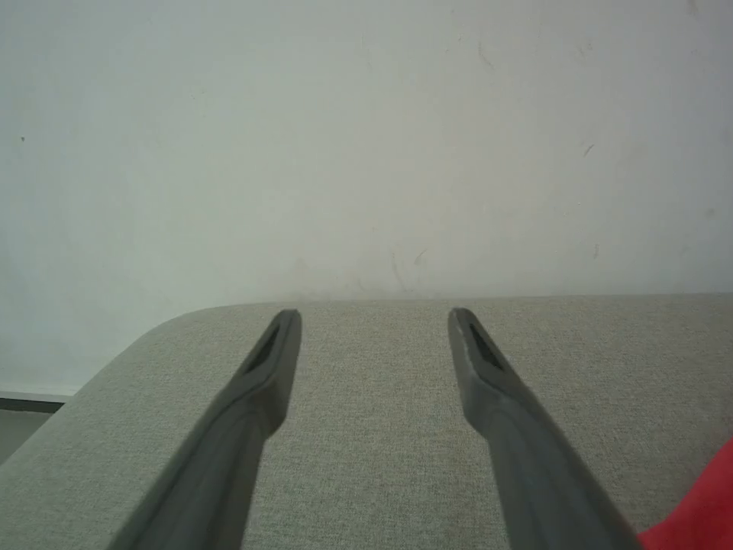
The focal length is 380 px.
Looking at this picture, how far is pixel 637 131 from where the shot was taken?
38.1cm

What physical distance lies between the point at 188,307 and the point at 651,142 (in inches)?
27.28

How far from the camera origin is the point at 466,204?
463 mm

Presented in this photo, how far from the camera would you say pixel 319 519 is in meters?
0.207

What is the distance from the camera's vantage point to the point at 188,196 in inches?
20.73

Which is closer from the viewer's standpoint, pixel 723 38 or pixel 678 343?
pixel 678 343

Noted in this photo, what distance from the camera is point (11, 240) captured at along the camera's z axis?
0.622m

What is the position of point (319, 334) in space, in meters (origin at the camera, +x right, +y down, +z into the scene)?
(-0.046, 0.059, 0.373)

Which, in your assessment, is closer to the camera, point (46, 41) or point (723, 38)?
point (723, 38)

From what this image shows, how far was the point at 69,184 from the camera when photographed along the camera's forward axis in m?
0.547

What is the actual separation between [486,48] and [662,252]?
0.335 m

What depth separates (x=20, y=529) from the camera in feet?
0.784

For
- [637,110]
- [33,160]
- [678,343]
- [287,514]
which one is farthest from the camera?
[33,160]

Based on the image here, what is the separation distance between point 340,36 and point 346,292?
337 mm

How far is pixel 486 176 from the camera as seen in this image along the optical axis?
1.441 ft

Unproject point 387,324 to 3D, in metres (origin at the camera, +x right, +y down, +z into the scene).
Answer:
(0.021, 0.048, 0.366)

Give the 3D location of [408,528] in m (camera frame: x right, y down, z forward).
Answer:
(0.021, 0.130, 0.191)

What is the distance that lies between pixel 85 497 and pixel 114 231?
0.439 meters

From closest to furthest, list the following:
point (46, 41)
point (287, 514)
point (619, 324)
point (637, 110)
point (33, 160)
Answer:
point (287, 514) < point (619, 324) < point (637, 110) < point (46, 41) < point (33, 160)

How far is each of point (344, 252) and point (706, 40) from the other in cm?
46.5

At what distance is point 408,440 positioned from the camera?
23.8 centimetres

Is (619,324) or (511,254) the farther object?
(511,254)

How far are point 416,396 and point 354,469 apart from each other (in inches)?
2.67
